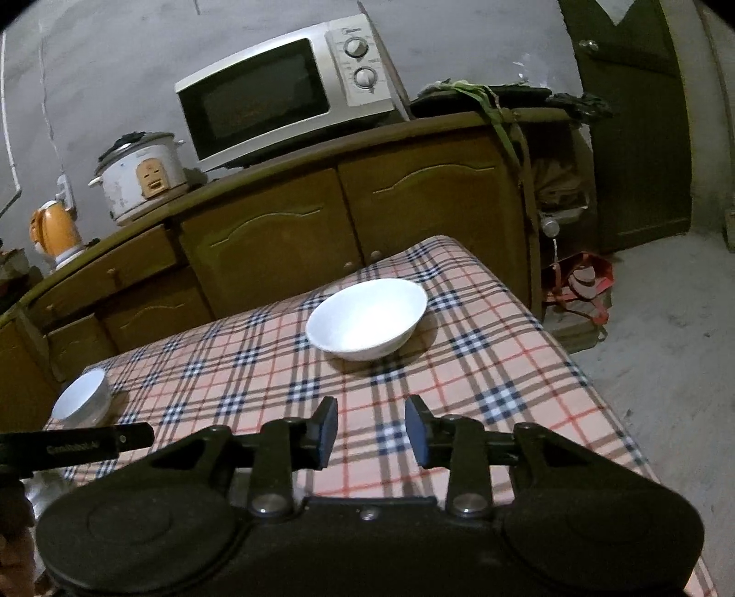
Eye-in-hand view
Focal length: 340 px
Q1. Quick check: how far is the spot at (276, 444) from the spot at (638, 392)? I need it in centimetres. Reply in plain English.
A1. The actual distance between the spot at (276, 444) and the spot at (638, 392) is close to 97.4 centimetres.

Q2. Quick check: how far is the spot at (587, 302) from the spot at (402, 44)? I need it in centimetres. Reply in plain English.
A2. The actual distance between the spot at (587, 302) and the spot at (402, 44) is close to 101.8 centimetres.

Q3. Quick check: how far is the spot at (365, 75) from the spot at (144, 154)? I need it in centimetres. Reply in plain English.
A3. The actual distance between the spot at (365, 75) and the spot at (144, 154) is close to 62.4 centimetres.

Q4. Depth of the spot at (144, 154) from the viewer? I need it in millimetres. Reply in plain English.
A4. Looking through the camera, the spot at (144, 154) is about 707 millimetres away.

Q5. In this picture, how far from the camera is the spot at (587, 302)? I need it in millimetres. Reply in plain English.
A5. The z-distance from the camera to the spot at (587, 302) is 896 millimetres.

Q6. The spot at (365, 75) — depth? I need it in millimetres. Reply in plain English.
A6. The distance from the camera to the spot at (365, 75) is 573 millimetres.

